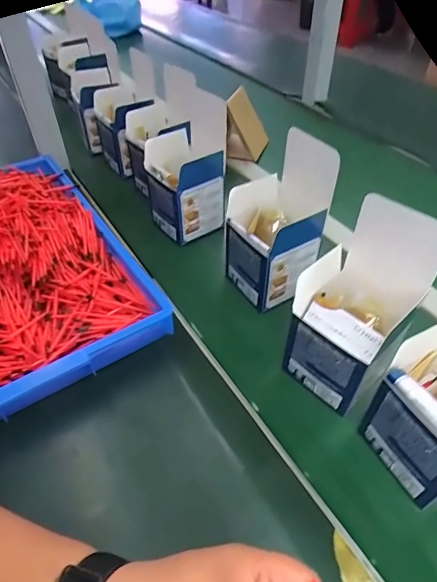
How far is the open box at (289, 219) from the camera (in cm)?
46.8
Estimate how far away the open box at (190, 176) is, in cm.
58.1
